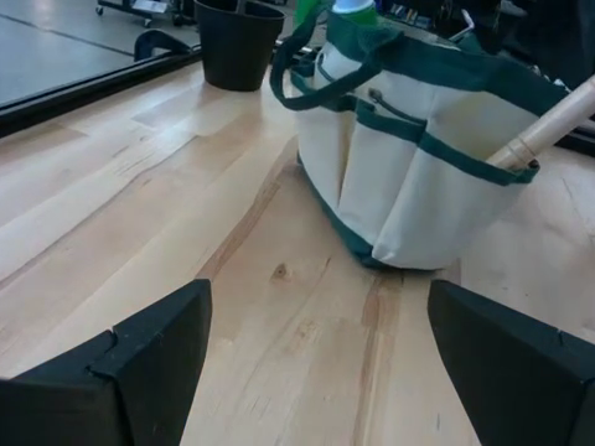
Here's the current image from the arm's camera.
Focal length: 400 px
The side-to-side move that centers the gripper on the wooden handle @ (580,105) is 133mm right.
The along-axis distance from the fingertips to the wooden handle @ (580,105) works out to 106mm.
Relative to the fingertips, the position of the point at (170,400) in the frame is lower.
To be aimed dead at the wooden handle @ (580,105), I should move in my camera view up.
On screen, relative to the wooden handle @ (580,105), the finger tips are lower.
